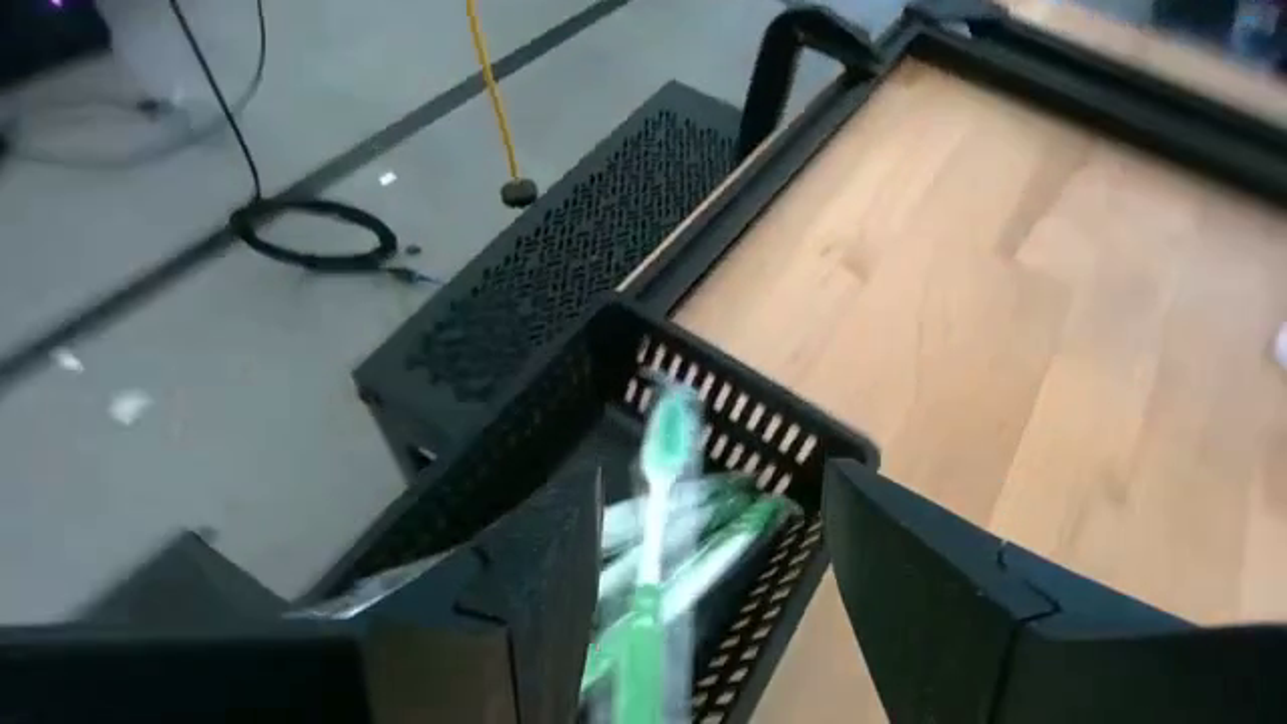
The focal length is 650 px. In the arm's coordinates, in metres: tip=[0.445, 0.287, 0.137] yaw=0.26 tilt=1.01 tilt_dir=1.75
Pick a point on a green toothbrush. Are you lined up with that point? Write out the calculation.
Green toothbrush: at (656, 525)
Spot straight below the gripper: (653, 625)
Offset right in the picture ≈ 0.002 m
Offset up in the picture ≈ 0.031 m
Picture right, in the arm's axes = (cos(yaw), sin(yaw)) = (cos(0.26), sin(0.26)) = (0.966, 0.257)
Picture up, in the arm's axes = (-sin(yaw), cos(yaw)) = (-0.257, 0.966)
Move = offset right · picture right + offset up · picture up = 0.002 · (0.966, 0.257) + 0.031 · (-0.257, 0.966) = (-0.006, 0.030) m
New position = tip + move = (0.445, 0.287) + (-0.006, 0.030) = (0.439, 0.317) m
Length of the move = √((-0.006)² + 0.030²) = 0.031 m
Lined up (within 0.02 m)? 0.031 ≥ 0.02, so no
